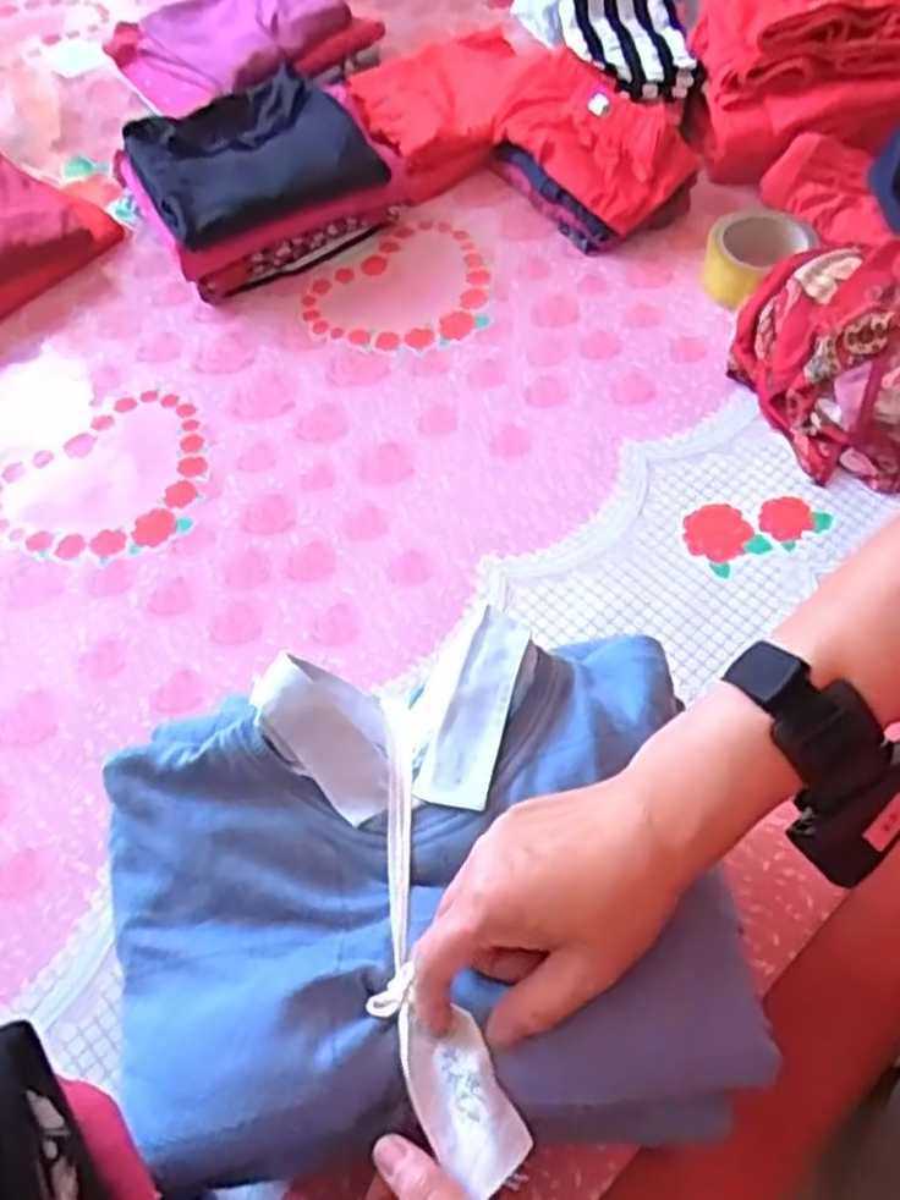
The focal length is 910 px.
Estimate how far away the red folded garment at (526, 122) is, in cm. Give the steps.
Opposite edges: (348, 80), (698, 174)
Physical span: about 37.7 cm
Span in the image = sqrt((698 - 348)^2 + (174 - 80)^2) = 362 px
Distance from the camera = focal length * physical span / span in the image = 910 * 37.7 / 362 = 94.8 cm
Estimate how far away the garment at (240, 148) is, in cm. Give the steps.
Opposite edges: (146, 194), (354, 120)
Physical span: about 21.6 cm
Span in the image = sqrt((354 - 146)^2 + (194 - 120)^2) = 221 px
Distance from the camera = focal length * physical span / span in the image = 910 * 21.6 / 221 = 88.9 cm
